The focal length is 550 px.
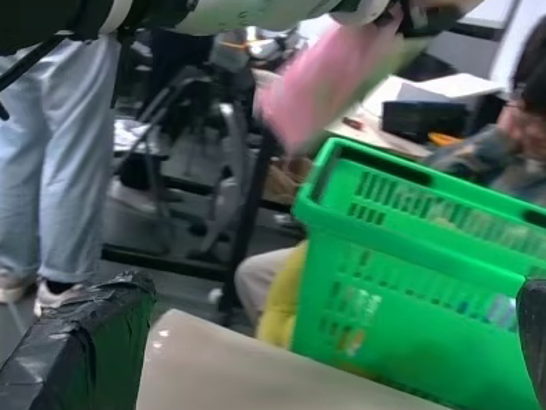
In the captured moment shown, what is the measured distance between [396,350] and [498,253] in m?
0.297

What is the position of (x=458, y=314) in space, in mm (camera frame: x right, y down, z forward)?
(161, 95, 461)

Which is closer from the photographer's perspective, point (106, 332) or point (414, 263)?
point (106, 332)

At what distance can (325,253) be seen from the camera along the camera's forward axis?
1.563 ft

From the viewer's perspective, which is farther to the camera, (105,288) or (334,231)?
(334,231)

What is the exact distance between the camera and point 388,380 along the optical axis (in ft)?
1.649

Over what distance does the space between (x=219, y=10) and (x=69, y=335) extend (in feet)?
0.860

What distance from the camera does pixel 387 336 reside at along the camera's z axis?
0.489 meters

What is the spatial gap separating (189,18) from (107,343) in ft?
0.829

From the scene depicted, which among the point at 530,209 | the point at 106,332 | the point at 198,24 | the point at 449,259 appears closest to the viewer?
the point at 106,332

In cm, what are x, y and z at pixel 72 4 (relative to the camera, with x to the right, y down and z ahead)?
(-8.7, -8.6, 24.2)

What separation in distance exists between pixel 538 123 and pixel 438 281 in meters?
0.676

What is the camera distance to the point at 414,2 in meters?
0.384

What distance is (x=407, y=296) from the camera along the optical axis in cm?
46.9

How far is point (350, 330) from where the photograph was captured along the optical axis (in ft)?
1.639

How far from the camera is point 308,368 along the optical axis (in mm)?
465

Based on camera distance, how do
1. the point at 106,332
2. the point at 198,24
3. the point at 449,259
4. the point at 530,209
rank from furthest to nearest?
the point at 530,209 > the point at 449,259 > the point at 198,24 > the point at 106,332

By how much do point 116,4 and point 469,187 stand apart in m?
0.563

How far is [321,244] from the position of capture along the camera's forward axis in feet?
1.551

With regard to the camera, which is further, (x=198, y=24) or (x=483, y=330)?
(x=483, y=330)

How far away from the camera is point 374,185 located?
2.412 ft

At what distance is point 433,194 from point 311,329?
12.00 inches

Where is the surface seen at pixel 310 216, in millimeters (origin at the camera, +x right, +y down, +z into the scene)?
(31, 11, 457)
